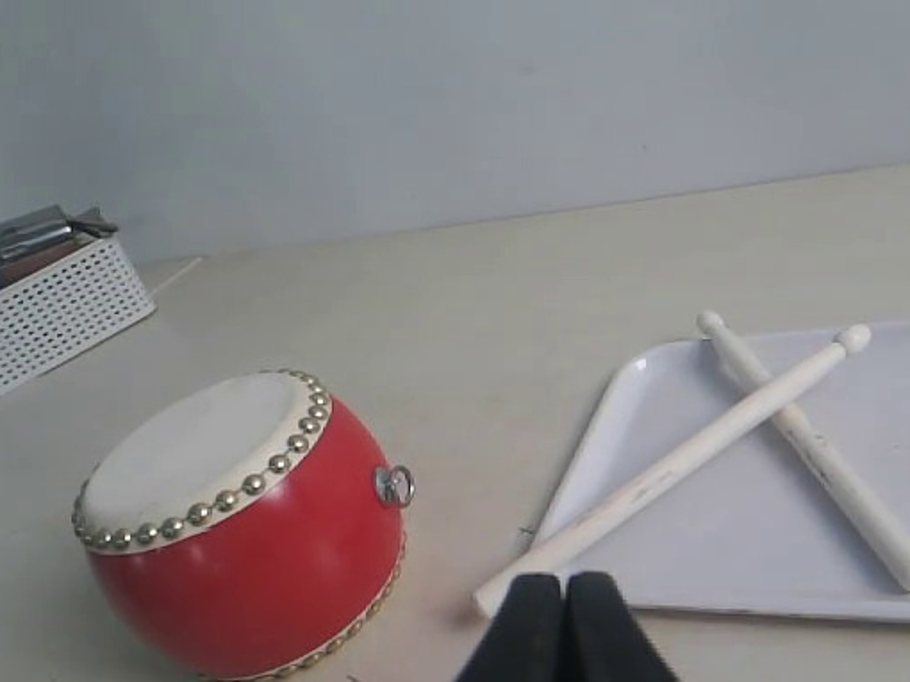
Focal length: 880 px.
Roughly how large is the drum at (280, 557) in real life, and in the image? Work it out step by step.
Physical size: about 14.5 cm
Edge pixels: (145, 423), (355, 632)
Size in the image = sqrt((355 - 145)^2 + (632 - 423)^2) = 296 px
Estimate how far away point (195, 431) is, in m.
0.413
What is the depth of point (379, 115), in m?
0.805
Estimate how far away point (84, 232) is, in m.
0.945
